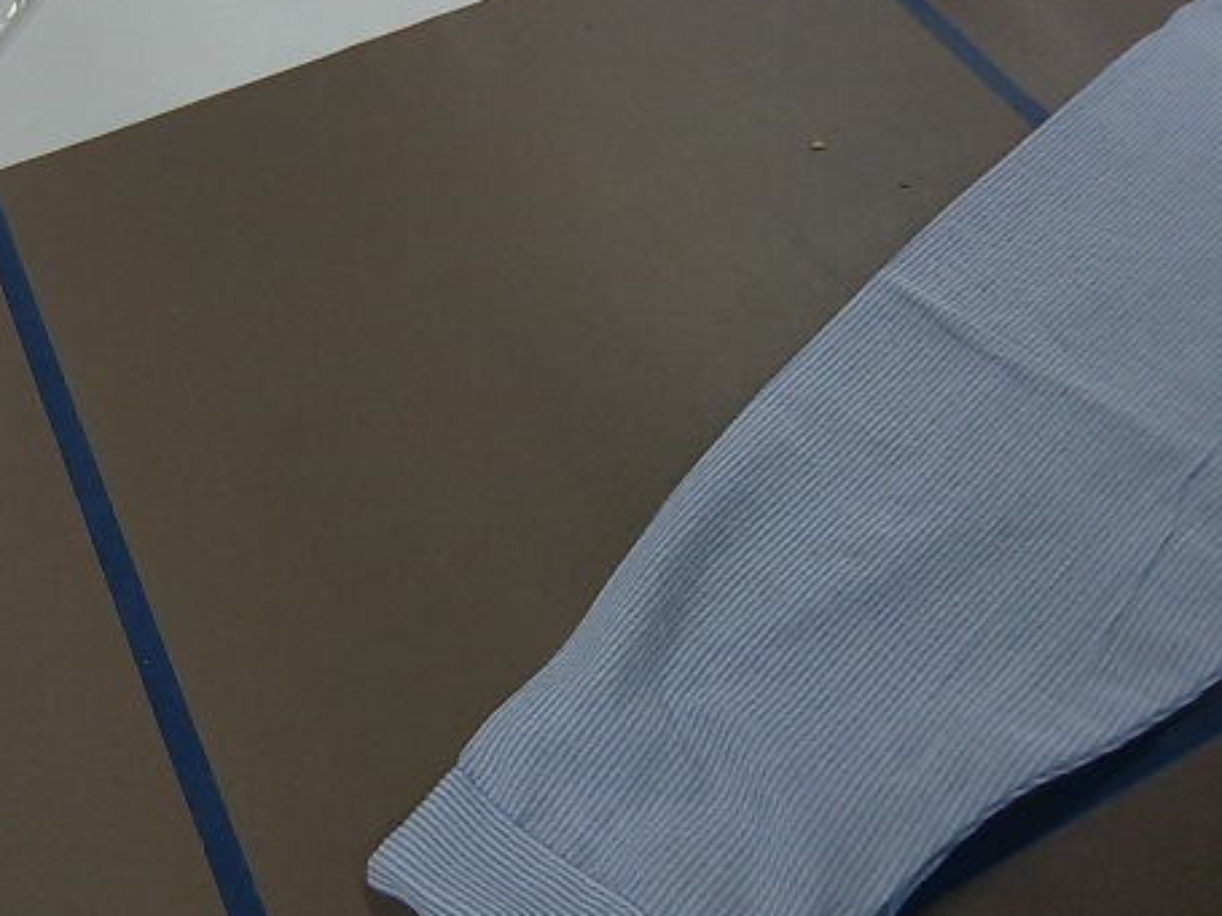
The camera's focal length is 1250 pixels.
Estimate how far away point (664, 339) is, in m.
0.46
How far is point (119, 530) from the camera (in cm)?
42.4
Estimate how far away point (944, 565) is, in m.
0.40
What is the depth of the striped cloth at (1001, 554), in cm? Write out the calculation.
True span ≈ 16.3 cm
Opposite edges: (816, 341), (1149, 724)
Apparent span = √((1149 - 816)² + (724 - 341)²) = 508 px
Distance from the camera = focal length · true span / apparent span = 1250 · 16.3 / 508 = 40.1 cm
